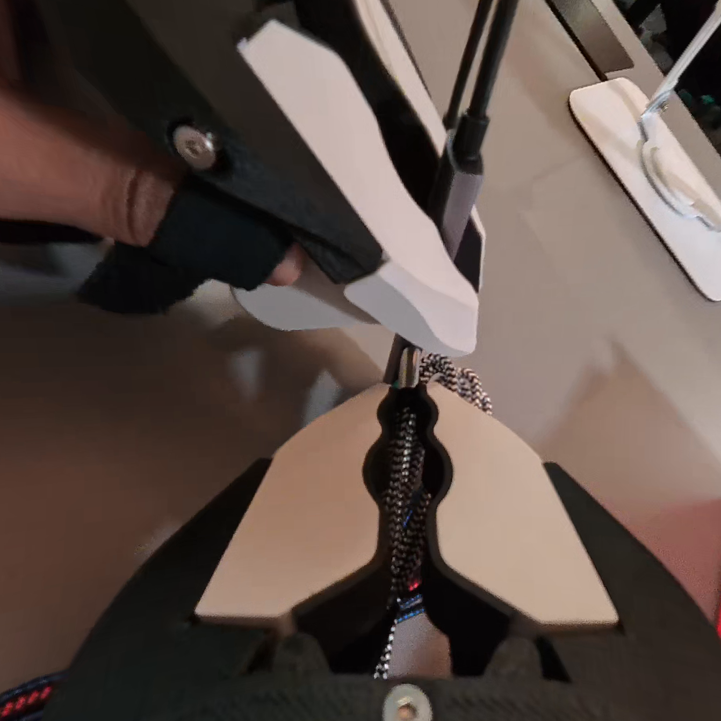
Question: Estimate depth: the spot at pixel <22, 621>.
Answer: Roughly 12 centimeters from the viewpoint.

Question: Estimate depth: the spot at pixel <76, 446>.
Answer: Roughly 14 centimeters from the viewpoint.

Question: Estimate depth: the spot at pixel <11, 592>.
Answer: Roughly 12 centimeters from the viewpoint.

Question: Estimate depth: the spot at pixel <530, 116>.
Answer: Roughly 35 centimeters from the viewpoint.

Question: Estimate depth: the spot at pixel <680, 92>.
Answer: Roughly 275 centimeters from the viewpoint.

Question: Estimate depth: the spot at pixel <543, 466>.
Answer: Roughly 9 centimeters from the viewpoint.

